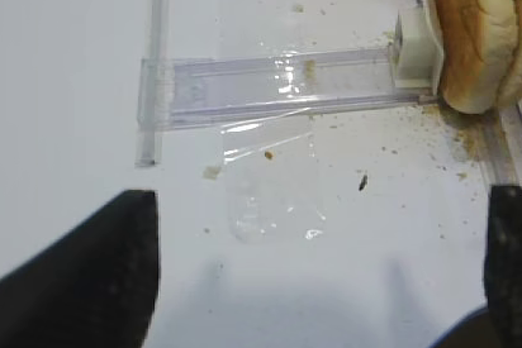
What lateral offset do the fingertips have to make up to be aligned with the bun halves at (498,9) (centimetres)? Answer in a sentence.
Laterally, the bun halves at (498,9) lies away from the gripper tips by 7.2 cm to the right.
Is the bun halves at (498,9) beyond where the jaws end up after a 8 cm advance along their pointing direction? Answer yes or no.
Yes
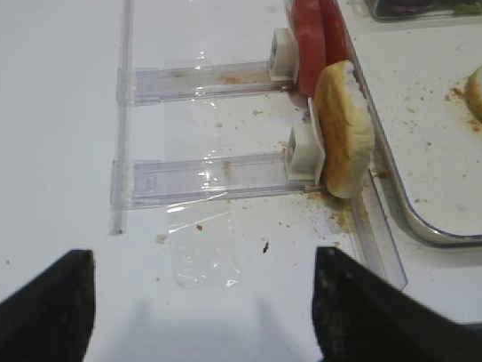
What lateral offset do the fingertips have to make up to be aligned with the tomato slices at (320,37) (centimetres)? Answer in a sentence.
Laterally, the tomato slices at (320,37) lies away from the gripper tips by 8.7 cm to the right.
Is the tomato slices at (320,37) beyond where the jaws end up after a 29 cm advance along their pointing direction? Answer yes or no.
No
